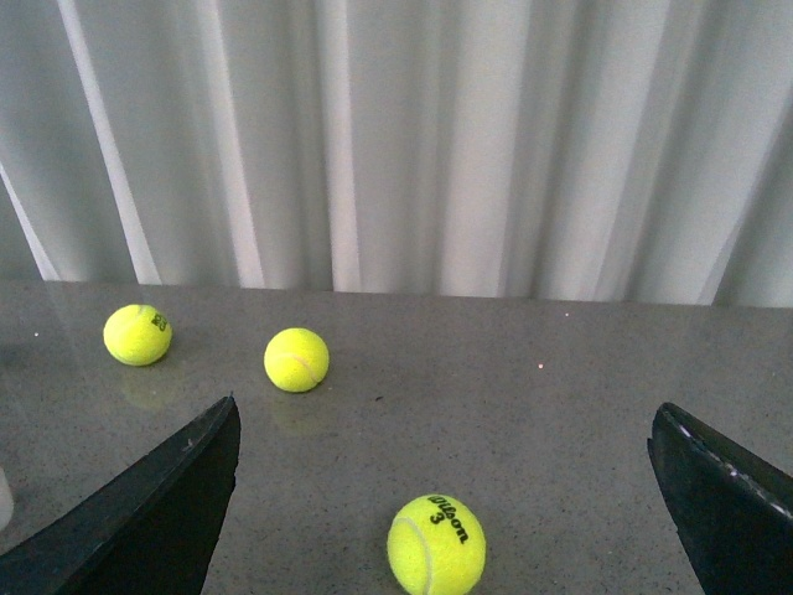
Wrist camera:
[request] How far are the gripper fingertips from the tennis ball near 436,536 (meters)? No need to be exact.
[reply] approx. 0.25 m
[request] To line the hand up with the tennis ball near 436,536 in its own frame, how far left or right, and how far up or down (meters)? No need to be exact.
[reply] right 0.02 m and down 0.22 m
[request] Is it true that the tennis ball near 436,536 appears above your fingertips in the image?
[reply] no
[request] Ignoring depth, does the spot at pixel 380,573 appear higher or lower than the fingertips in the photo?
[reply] lower
